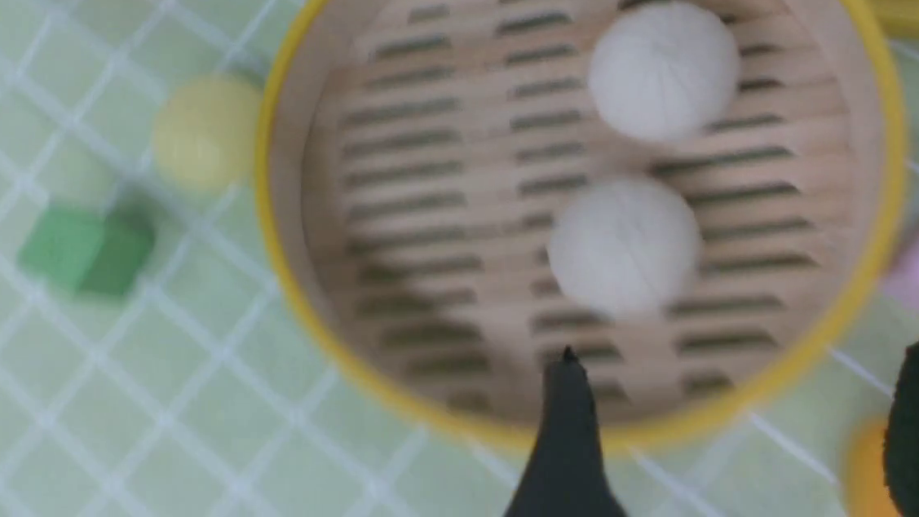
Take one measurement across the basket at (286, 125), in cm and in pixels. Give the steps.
Physical size ≈ 22.1 cm
Edges: (258, 189), (905, 189)
Apparent size = 905 - 258 = 647 px
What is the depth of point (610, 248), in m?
0.260
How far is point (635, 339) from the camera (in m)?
0.273
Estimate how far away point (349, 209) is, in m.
0.309
